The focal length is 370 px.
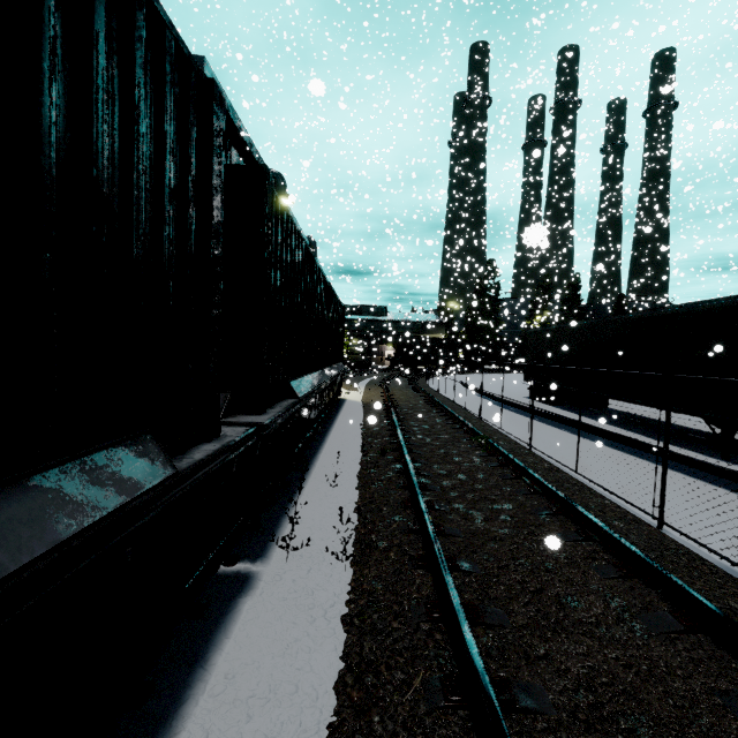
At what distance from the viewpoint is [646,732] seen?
2.19 m

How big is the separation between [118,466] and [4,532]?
556mm

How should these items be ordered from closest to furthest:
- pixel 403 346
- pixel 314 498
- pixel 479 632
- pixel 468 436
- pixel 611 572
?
1. pixel 479 632
2. pixel 611 572
3. pixel 314 498
4. pixel 468 436
5. pixel 403 346

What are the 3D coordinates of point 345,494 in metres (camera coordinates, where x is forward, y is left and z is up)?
(5.76, 0.37, -1.95)

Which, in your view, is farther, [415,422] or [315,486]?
[415,422]

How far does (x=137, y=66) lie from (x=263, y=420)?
2761 millimetres

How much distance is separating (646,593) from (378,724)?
2855 mm

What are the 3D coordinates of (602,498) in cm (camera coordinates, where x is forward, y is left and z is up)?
(607, -384, -214)

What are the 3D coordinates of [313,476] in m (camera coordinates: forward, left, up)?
(6.23, 0.94, -1.82)

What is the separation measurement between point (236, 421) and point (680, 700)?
12.8 feet

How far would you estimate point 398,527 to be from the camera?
460 cm

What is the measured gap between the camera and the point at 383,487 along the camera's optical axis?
6.01m

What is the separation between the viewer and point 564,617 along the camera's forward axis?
3.13 meters

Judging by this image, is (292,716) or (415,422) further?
(415,422)

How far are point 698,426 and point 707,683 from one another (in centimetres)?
1387

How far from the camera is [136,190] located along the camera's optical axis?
193 centimetres

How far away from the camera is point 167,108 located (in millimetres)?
2182

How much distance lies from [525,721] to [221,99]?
4.69m

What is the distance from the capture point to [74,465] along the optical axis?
1.52 meters

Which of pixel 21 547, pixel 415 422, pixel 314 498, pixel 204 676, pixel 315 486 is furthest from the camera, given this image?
pixel 415 422

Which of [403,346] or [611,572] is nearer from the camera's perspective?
[611,572]

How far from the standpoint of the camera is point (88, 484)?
153cm

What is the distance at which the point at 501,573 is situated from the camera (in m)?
3.73
